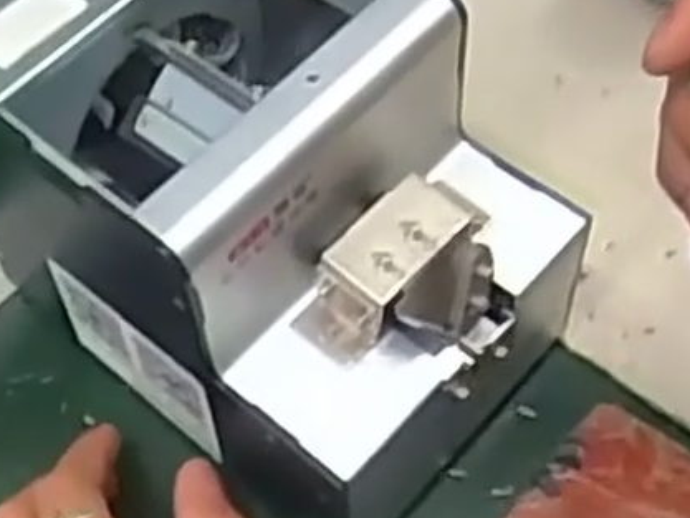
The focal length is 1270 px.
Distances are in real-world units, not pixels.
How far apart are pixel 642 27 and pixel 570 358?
0.576ft

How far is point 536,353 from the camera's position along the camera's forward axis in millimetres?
483

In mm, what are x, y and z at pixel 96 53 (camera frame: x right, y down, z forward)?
(-79, -65, 399)

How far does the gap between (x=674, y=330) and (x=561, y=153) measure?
0.087m

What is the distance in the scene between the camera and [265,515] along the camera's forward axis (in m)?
0.439

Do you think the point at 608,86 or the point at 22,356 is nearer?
the point at 22,356

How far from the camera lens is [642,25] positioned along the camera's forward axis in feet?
1.884

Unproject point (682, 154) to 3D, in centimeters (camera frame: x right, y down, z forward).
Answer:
(9.4, -2.9, 36.1)

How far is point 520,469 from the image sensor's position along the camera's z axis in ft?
1.511

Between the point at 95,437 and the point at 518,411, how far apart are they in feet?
0.500

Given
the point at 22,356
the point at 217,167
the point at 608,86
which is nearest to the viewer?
the point at 217,167

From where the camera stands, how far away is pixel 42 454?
1.528ft

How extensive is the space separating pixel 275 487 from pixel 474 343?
0.090 m

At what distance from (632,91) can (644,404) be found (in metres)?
0.142

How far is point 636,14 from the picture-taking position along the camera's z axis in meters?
0.577

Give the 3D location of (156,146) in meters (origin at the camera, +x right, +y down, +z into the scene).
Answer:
(-0.060, -0.036, 0.398)

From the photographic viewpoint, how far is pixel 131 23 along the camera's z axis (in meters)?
0.401

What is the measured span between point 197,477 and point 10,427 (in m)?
0.085

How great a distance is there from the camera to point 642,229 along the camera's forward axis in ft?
1.674

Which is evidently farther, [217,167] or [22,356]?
[22,356]

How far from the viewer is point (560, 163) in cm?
52.6

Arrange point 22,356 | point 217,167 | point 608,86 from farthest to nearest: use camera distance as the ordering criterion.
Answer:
point 608,86
point 22,356
point 217,167
